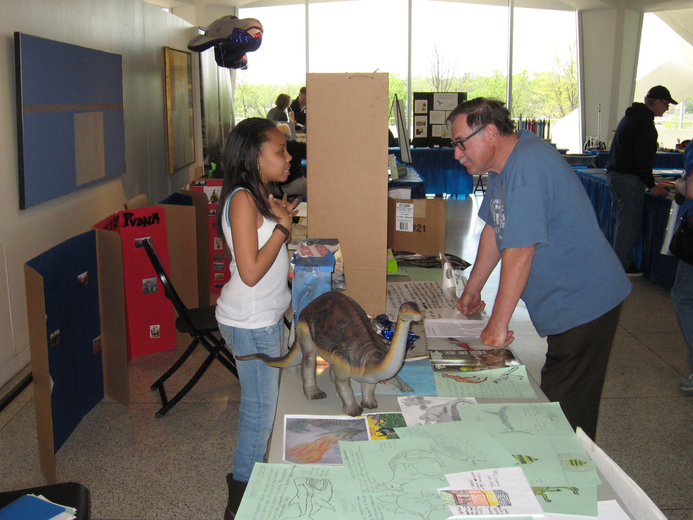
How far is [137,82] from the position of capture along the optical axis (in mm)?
5282

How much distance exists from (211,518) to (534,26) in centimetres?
1042

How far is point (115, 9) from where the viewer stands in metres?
4.80

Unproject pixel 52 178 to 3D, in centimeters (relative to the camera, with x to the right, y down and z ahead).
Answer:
(-175, -49, 361)

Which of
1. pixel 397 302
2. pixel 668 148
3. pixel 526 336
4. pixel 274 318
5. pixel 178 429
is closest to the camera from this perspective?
pixel 274 318

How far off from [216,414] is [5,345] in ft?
4.04

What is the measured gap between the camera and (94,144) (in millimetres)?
4213

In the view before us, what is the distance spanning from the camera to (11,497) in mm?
1607

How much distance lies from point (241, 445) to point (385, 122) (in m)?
1.17

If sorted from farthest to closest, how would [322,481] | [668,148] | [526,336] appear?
1. [668,148]
2. [526,336]
3. [322,481]

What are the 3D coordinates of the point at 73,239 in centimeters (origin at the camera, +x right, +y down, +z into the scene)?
(-117, -9, 259)

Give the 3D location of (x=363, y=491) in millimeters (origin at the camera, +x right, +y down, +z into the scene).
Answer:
(30, 421, 1079)

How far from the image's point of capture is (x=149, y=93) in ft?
18.4

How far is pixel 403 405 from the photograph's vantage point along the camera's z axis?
142 cm

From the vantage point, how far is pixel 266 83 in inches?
416

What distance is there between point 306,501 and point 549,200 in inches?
39.3

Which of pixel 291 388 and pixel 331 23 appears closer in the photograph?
pixel 291 388

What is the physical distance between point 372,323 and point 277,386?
14.0 inches

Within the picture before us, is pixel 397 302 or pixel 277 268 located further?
pixel 397 302

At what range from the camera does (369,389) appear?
4.58 feet

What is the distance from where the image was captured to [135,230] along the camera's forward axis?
11.4 ft

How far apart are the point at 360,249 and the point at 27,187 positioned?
2.16 m

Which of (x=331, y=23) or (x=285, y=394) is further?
(x=331, y=23)
